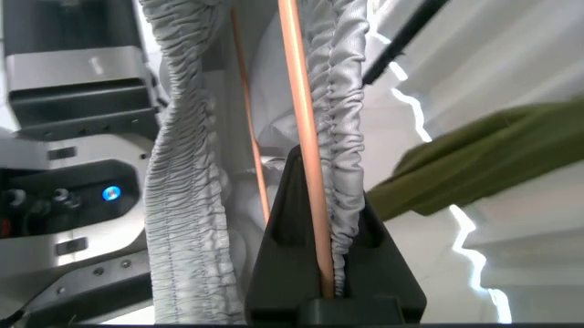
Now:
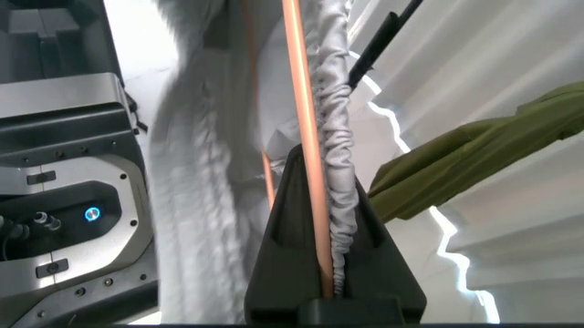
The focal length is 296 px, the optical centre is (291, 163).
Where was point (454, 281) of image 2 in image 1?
[467, 278]
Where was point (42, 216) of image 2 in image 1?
[62, 193]
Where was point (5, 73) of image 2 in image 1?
[27, 42]
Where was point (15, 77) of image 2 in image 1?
[38, 47]
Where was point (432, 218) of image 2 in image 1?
[450, 212]
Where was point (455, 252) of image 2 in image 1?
[472, 249]
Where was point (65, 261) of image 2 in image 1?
[84, 239]
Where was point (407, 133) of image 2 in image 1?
[431, 123]
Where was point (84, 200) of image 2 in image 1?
[104, 179]
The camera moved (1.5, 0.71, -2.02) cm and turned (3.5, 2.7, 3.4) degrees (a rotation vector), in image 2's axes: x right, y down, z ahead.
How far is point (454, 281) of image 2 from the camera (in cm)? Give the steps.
In image 1: (467, 278)
Lens distortion: small
Corrected for the turn = (467, 278) rotated by (-3.5, -2.7, -3.4) degrees = (460, 286)
Shift in x = 460 − 454 = 6 px, too small to triangulate
Depth ≈ 131.4 cm
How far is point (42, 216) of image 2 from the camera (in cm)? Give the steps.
In image 1: (62, 193)
Lens distortion: too large to triangulate
Depth ≈ 30.3 cm
